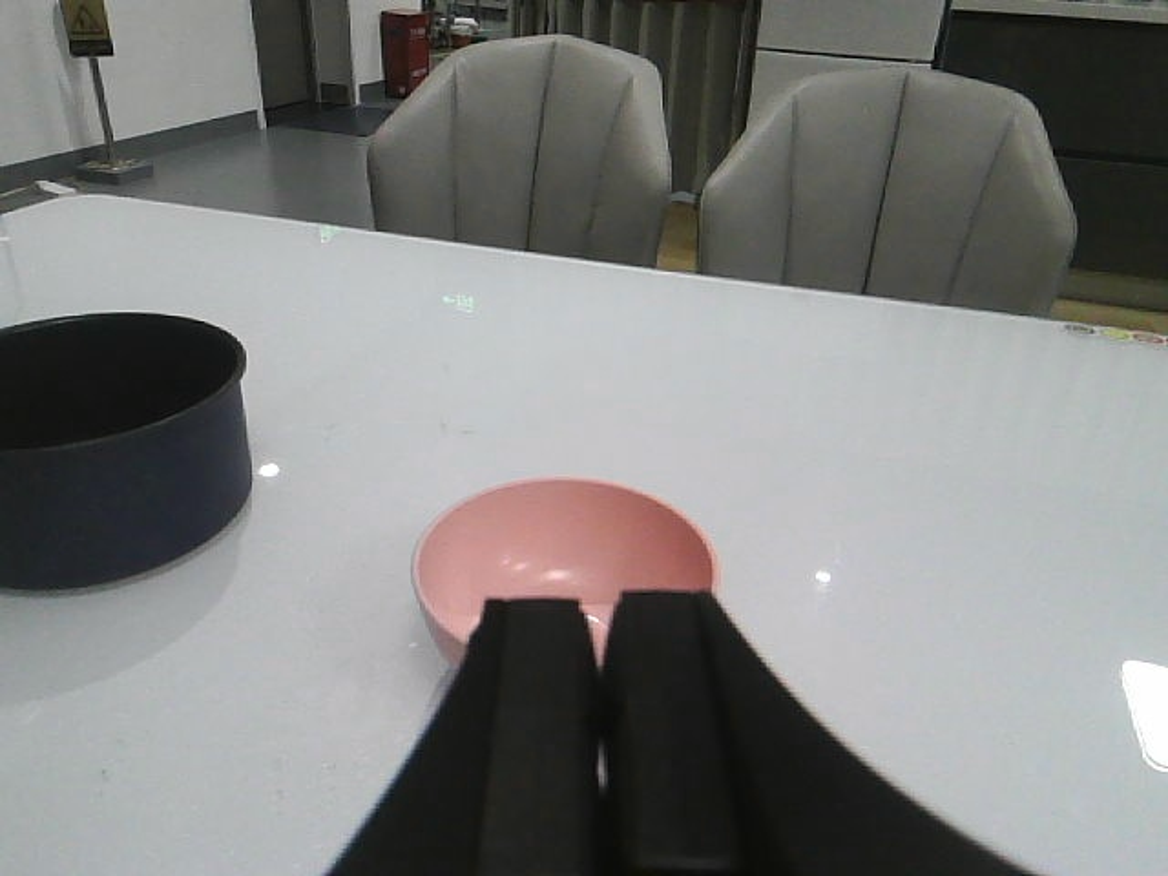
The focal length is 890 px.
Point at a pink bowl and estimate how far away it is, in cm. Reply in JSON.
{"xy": [550, 550], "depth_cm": 45.3}
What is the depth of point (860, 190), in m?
1.20
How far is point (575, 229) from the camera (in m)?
1.32
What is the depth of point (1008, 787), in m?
0.36
